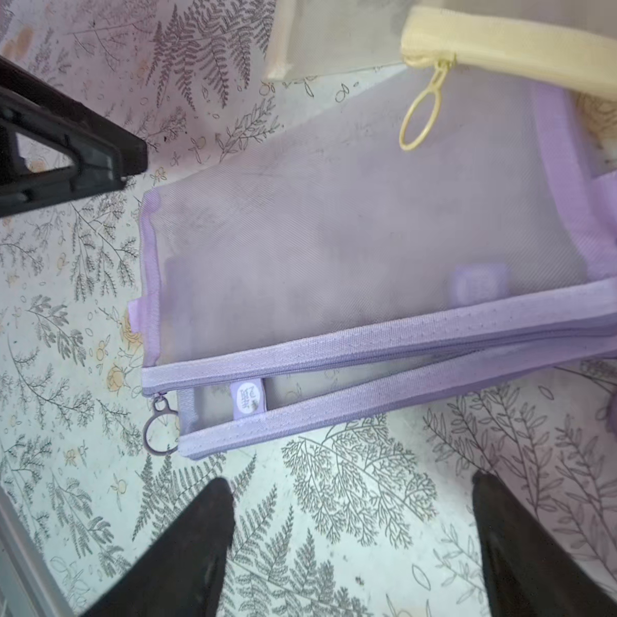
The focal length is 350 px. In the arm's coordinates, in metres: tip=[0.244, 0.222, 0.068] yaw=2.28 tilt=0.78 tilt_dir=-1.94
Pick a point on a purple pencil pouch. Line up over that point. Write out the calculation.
Purple pencil pouch: pixel (370, 250)
Going straight down, the gripper lands at: (413, 457)
Gap right in the image ≈ -0.017 m
Gap up in the image ≈ 0.087 m
Image right, in the arm's axes = (cos(yaw), sin(yaw)) = (cos(2.28), sin(2.28)) = (-0.651, 0.759)
Image up, in the arm's axes = (-sin(yaw), cos(yaw)) = (-0.759, -0.651)
Move = gap right × image right + gap up × image up = -0.017 × (-0.651, 0.759) + 0.087 × (-0.759, -0.651) = (-0.055, -0.070) m
Goal = tip + move = (0.244, 0.222) + (-0.055, -0.070) = (0.189, 0.152) m
Distance to move = √((-0.055)² + (-0.070)²) = 0.089 m
Lined up before the move (within 0.02 m)? 0.089 ≥ 0.02, so no
